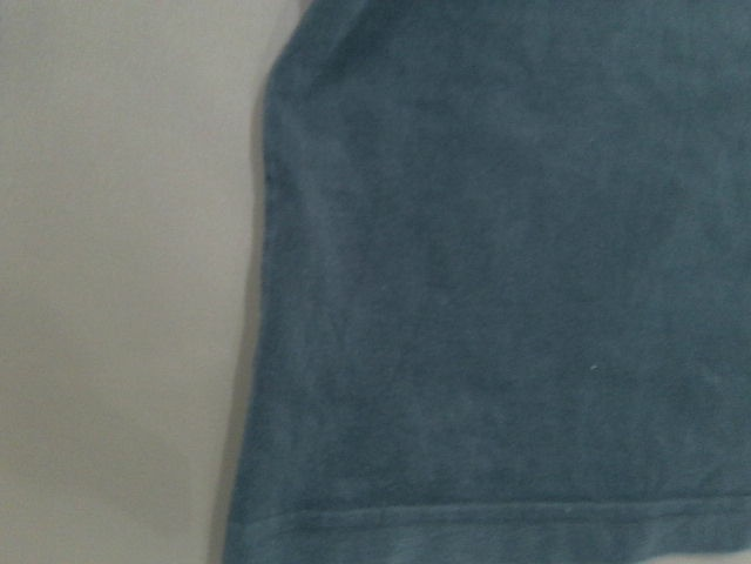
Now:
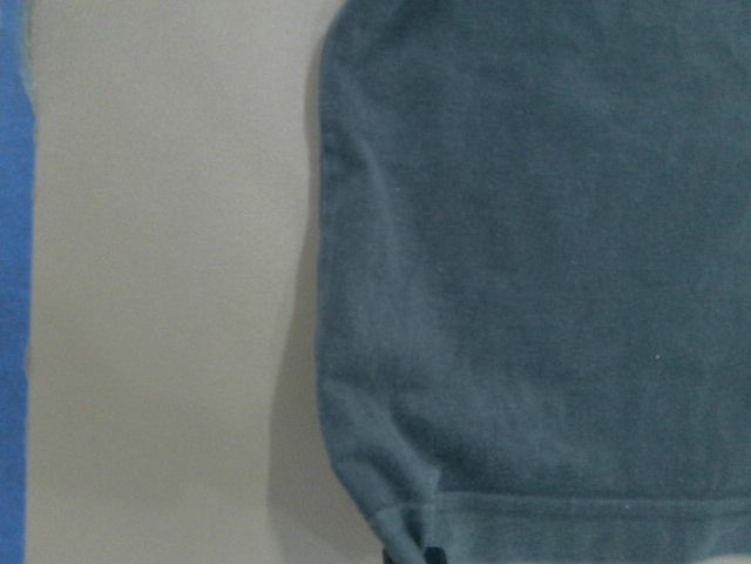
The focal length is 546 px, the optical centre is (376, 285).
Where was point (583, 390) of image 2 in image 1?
[519, 399]
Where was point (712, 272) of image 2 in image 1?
[640, 287]
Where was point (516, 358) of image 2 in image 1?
[455, 370]
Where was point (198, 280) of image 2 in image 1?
[151, 299]
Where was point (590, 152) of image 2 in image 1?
[523, 177]
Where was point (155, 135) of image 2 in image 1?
[110, 165]
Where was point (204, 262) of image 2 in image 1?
[157, 283]
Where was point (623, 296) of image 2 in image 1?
[556, 311]
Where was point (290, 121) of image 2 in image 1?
[238, 151]
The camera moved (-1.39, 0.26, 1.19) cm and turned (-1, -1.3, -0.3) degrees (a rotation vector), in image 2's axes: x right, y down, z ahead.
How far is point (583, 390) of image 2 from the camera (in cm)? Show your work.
In image 1: (519, 399)
Lens distortion: small
With the camera's turn undone = (519, 399) rotated by (1, 1.3, 0.3) degrees = (531, 391)
Parallax in x = 531 − 583 = -52 px
Pixels from centre = 531 − 376 = 155 px
Depth = (focal length × move right − pixels from centre × move ahead) ÷ parallax = (546 × (-1.39) − 155 × 1.19) ÷ (-52) = (-758.94 − 184.45) ÷ (-52) = -943.39 ÷ (-52) = 18.1 cm
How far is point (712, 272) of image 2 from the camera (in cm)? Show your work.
In image 1: (640, 287)
Lens distortion: small
With the camera's turn undone = (640, 287) rotated by (1, 1.3, 0.3) degrees = (655, 279)
Parallax in x = 655 − 712 = -57 px
Pixels from centre = 655 − 376 = 279 px
Depth = (focal length × move right − pixels from centre × move ahead) ÷ parallax = (546 × (-1.39) − 279 × 1.19) ÷ (-57) = (-758.94 − 332.01) ÷ (-57) = -1090.95 ÷ (-57) = 19.1 cm
